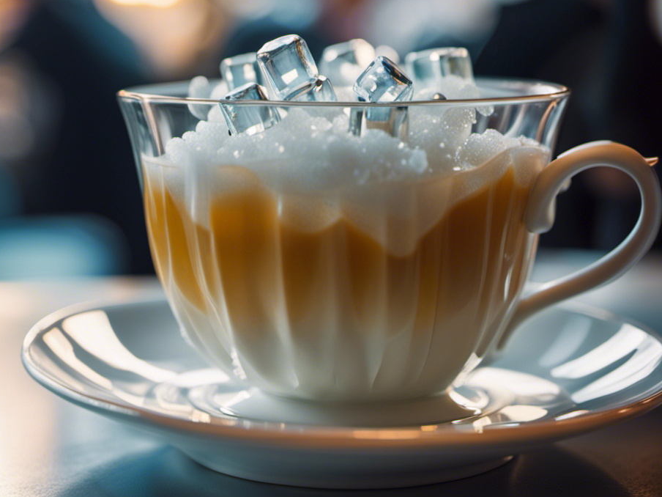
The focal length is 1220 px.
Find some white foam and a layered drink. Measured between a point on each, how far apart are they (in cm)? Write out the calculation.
White foam: at (346, 169), depth ≈ 23.5 cm
Layered drink: at (343, 246), depth ≈ 23.9 cm
Difference across the image ≈ 1.5 cm
Depth difference = 23.9 - 23.5 = 0.4 cm
Straight-line distance = √(difference across the image² + depth difference²) = √(1.5² + 0.4²) = 1.6 cm
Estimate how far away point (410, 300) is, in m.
0.244
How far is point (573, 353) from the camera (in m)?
0.289
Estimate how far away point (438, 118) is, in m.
0.238
